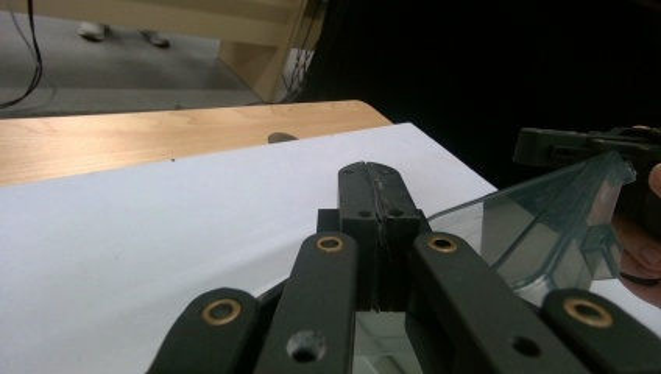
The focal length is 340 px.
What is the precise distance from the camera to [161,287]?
197mm

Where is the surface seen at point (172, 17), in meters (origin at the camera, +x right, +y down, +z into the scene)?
(-0.620, -0.665, 1.318)

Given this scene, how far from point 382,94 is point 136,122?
3.336ft

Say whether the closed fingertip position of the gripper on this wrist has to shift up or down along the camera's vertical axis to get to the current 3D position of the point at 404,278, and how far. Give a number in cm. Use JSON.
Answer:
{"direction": "down", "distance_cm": 2.0}

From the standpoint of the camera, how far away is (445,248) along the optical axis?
0.07 meters

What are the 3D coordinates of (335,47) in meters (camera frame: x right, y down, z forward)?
(0.023, -0.567, 1.372)

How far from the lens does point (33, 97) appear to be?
4.184 feet

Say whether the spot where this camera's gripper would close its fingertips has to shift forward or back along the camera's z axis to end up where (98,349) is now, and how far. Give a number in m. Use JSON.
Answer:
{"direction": "forward", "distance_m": 0.052}

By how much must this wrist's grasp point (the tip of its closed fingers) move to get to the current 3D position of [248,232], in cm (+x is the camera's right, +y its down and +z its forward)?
(-7.1, 3.3, 14.3)

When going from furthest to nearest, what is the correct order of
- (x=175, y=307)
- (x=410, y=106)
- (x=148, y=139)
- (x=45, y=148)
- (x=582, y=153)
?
(x=410, y=106) > (x=148, y=139) > (x=45, y=148) > (x=582, y=153) > (x=175, y=307)

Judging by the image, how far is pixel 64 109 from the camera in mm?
1284

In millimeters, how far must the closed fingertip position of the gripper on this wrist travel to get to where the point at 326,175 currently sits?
242

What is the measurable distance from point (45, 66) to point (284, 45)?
3.423 ft

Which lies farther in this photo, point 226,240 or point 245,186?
point 245,186

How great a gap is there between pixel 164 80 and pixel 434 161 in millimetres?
1660

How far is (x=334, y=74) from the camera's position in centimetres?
140.3

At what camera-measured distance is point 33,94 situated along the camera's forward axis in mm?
1289

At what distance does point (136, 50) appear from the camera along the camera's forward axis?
184.6 cm

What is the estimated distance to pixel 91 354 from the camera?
161mm

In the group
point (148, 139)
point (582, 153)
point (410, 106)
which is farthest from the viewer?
point (410, 106)

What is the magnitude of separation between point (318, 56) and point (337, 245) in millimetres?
1471

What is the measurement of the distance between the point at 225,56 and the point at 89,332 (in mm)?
2167

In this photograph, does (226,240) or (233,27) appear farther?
(233,27)

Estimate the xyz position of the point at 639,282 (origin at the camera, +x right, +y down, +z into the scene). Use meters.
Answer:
(0.235, 0.073, 0.256)

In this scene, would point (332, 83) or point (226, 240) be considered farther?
point (332, 83)

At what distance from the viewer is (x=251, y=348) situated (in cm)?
5.3

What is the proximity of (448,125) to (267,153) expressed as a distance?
85.9cm
